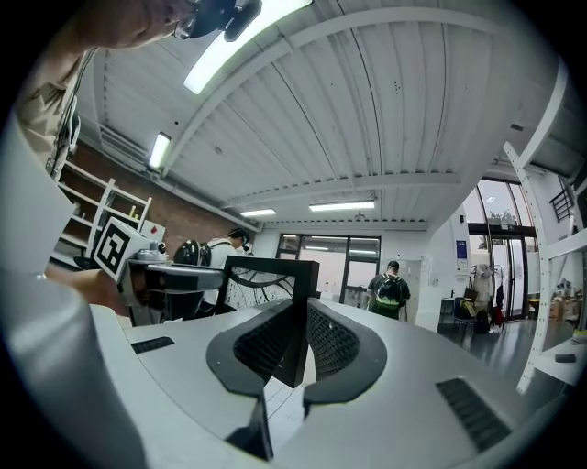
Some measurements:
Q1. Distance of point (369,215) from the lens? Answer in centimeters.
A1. 338.2

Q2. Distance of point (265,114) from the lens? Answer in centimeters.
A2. 135.2

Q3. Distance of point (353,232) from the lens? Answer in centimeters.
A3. 400.6

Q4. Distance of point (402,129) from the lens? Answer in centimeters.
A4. 113.3

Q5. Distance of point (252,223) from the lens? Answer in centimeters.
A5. 535.5

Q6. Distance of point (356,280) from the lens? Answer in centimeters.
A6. 367.8

